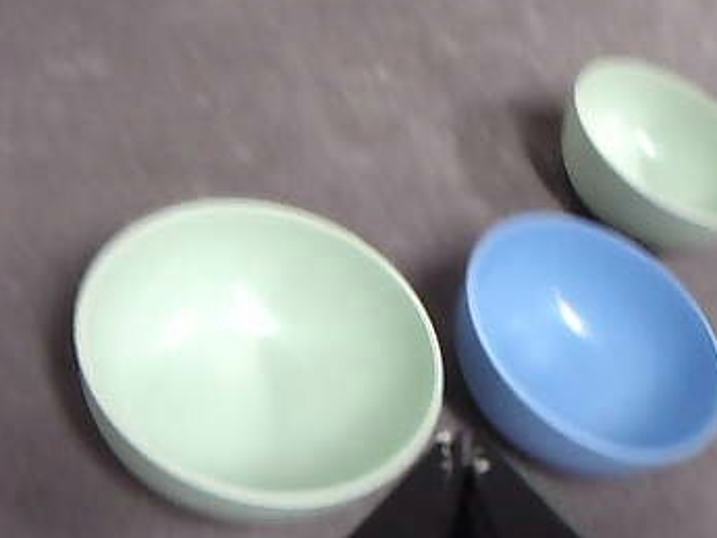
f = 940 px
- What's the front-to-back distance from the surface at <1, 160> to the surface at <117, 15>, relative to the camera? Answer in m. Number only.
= 0.090
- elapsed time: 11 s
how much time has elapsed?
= 11 seconds have elapsed.
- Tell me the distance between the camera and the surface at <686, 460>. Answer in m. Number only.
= 0.470
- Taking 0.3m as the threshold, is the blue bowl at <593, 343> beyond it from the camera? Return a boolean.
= true
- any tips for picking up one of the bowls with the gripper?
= Pinch it gently by the rim with one finger inside and one outside, then lift slowly so it stays level.
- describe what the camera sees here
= Two pale green bowls and a blue one sit empty on a grayish-brown surface, with dark gripper tips showing at the bottom edge.
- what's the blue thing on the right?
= It's a round, empty bowl with a shiny inside.
